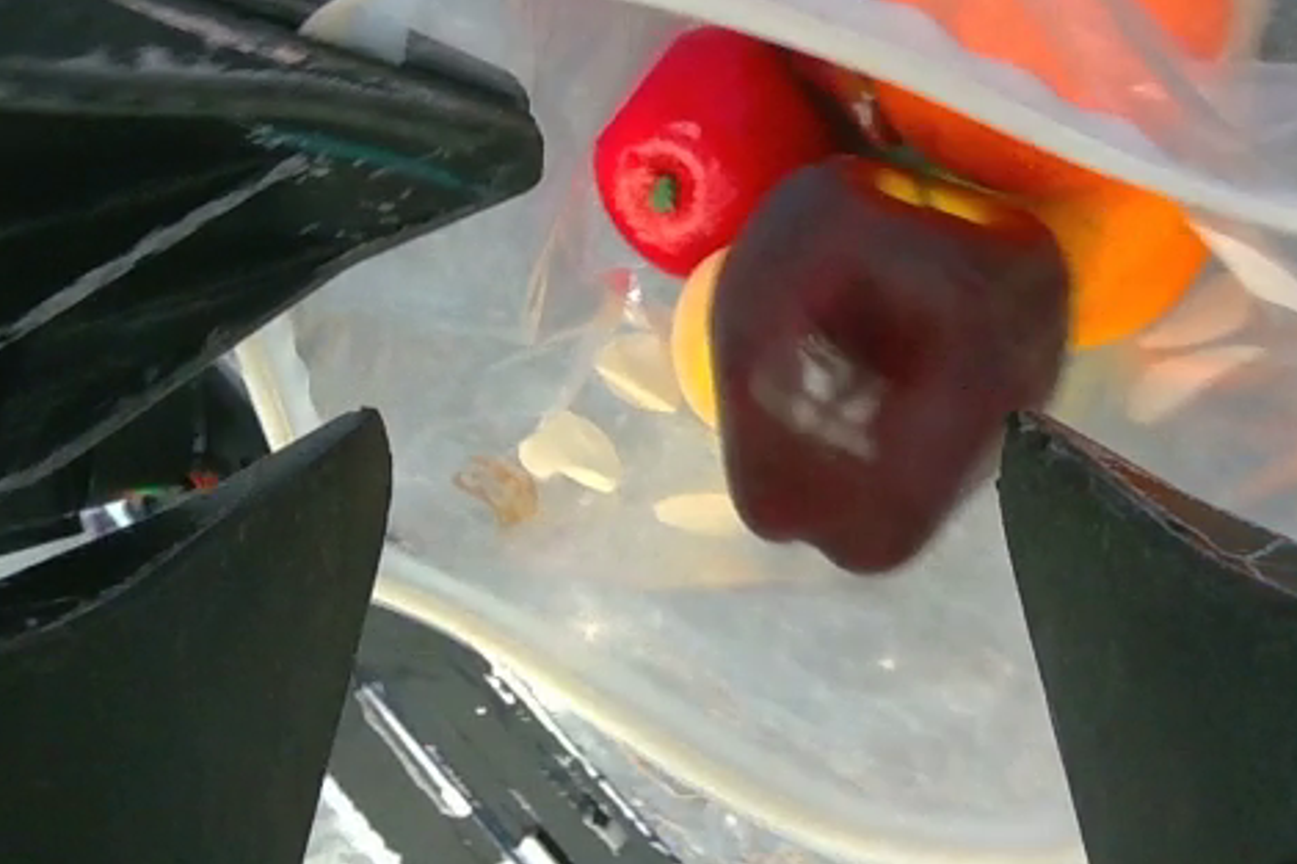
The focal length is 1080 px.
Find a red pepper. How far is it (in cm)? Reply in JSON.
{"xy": [718, 122], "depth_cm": 30.4}
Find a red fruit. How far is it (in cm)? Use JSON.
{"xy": [884, 329], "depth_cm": 20.9}
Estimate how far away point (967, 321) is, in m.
0.21
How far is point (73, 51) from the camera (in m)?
0.09
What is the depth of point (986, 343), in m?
0.21
